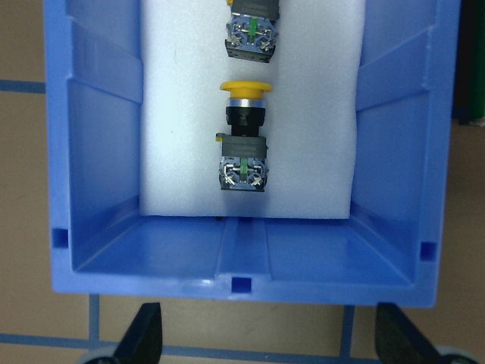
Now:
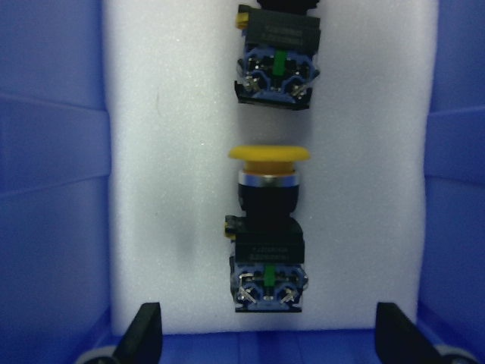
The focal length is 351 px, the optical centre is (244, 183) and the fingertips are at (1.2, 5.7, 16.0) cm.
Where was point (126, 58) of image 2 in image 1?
[155, 24]
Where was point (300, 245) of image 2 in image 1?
[264, 146]
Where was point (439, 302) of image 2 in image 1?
[365, 201]
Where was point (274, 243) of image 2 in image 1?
[246, 144]
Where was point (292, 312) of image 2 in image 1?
[258, 191]
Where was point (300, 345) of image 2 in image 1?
[266, 226]
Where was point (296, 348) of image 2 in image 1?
[263, 228]
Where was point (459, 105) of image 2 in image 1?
[378, 54]
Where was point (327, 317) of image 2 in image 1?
[287, 208]
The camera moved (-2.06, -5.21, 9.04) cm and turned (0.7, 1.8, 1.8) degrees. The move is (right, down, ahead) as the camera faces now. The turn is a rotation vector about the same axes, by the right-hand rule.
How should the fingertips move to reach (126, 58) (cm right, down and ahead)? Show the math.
In image 1: (155, 24)
Lens distortion: small
Corrected for the turn = (155, 24) rotated by (-0.7, -1.8, -1.8) degrees = (139, 31)
Parallax in y = 31 − 58 = -27 px
Pixels from centre = 31 − 183 = -152 px
Depth = (focal length × move down − pixels from centre × move ahead) ÷ parallax = (351 × (-5.21) − (-152) × 9.04) ÷ (-27) = (-1828.71 − (-1374.08)) ÷ (-27) = -454.63 ÷ (-27) = 16.8 cm
Right of the camera = (x − centre x) × depth ÷ focal length = (126 − 244) × 16.8 ÷ 351 = -5.6 cm
Down from the camera = (y − centre y) × depth ÷ focal length = (58 − 183) × 16.8 ÷ 351 = -6.0 cm
Offset = (right, down, depth) − fingertips = (-5.6, -6.0, 16.8) − (1.2, 5.7, 16.0) = (-6.8, -11.7, 0.8) cm
Between the fingers? no
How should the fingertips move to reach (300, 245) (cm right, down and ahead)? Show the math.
In image 1: (264, 146)
Lens distortion: small
Corrected for the turn = (264, 146) rotated by (-0.7, -1.8, -1.8) degrees = (252, 150)
Parallax in y = 150 − 245 = -95 px
Pixels from centre = 150 − 183 = -33 px
Depth = (focal length × move down − pixels from centre × move ahead) ÷ parallax = (351 × (-5.21) − (-33) × 9.04) ÷ (-95) = (-1828.71 − (-298.32)) ÷ (-95) = -1530.39 ÷ (-95) = 16.1 cm
Right of the camera = (x − centre x) × depth ÷ focal length = (300 − 244) × 16.1 ÷ 351 = 2.6 cm
Down from the camera = (y − centre y) × depth ÷ focal length = (245 − 183) × 16.1 ÷ 351 = 2.8 cm
Offset = (right, down, depth) − fingertips = (2.6, 2.8, 16.1) − (1.2, 5.7, 16.0) = (1.4, -2.9, 0.1) cm
Between the fingers? no
